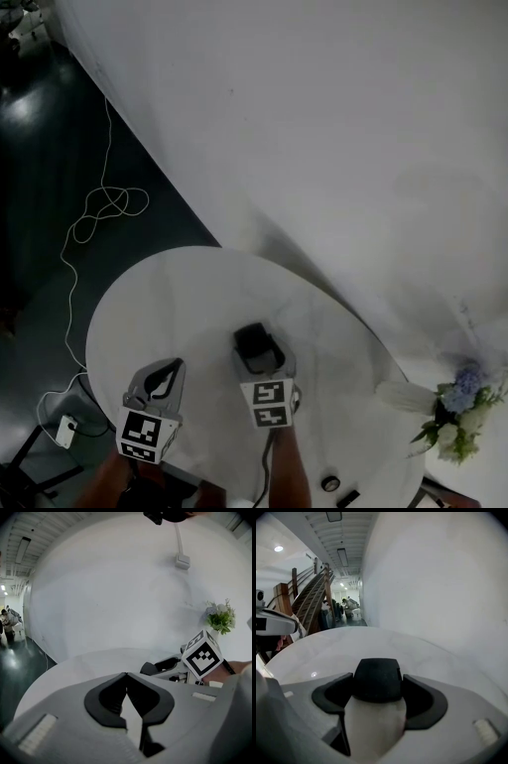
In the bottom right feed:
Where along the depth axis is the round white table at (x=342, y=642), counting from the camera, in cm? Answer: Depth: 20.8 centimetres.
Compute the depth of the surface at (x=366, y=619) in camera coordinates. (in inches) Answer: Depth: 83.2 inches.
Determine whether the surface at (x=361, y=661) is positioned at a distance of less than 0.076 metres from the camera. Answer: no
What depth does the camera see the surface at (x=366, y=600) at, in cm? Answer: The camera is 181.1 centimetres from the surface at (x=366, y=600).
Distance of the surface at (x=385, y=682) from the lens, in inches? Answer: Estimated at 3.9 inches.
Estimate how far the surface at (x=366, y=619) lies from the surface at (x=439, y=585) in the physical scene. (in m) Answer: Looks like 2.065 metres.
